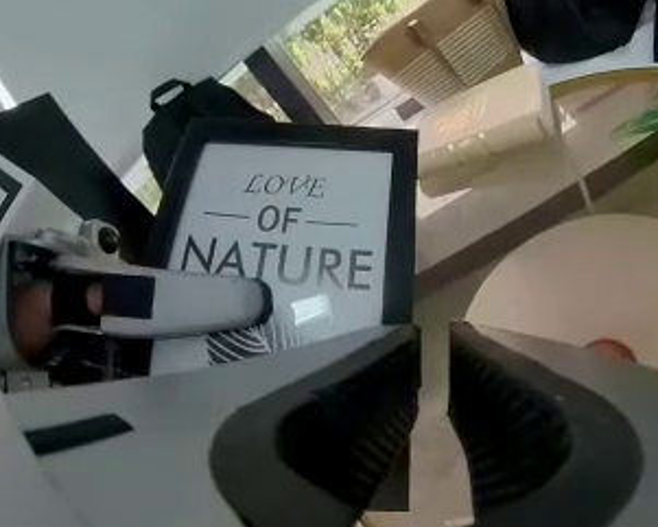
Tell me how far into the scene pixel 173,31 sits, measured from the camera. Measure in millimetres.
746 mm.

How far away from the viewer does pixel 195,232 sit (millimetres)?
201 mm.

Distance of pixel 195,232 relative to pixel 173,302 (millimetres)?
51 mm.

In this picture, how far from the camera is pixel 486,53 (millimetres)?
539 mm.

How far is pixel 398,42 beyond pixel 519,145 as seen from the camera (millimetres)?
213 mm.

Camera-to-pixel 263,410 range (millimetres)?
73 mm.

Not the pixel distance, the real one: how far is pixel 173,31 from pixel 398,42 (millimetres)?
617 mm.

